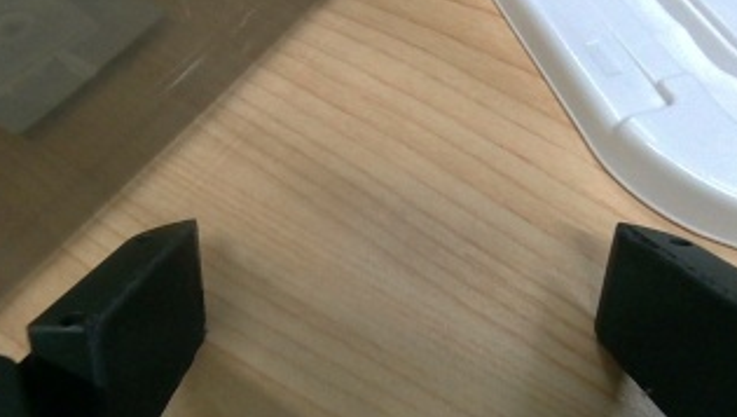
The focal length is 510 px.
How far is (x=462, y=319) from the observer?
101mm

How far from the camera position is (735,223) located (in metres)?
0.109

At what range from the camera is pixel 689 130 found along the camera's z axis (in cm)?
11.4

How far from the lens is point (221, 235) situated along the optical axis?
0.358ft

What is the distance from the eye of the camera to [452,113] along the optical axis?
12.8 centimetres

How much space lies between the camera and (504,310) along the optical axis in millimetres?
103

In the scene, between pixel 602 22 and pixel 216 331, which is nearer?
pixel 216 331

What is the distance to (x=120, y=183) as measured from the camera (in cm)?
11.5

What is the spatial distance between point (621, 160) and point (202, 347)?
100 millimetres

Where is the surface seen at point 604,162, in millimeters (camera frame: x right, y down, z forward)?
(55, -11, 122)

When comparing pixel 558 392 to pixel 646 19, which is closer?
pixel 558 392

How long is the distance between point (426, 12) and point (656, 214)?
0.080m

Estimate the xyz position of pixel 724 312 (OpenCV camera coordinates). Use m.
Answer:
(0.045, 0.013, 0.066)

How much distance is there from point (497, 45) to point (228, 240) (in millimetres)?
89

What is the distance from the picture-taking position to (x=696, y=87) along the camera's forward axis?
0.398 feet

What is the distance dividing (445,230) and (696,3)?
0.308 feet

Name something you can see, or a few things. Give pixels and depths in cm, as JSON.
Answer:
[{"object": "lid", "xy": [698, 78], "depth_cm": 12.7}]

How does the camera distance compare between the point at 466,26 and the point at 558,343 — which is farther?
the point at 466,26
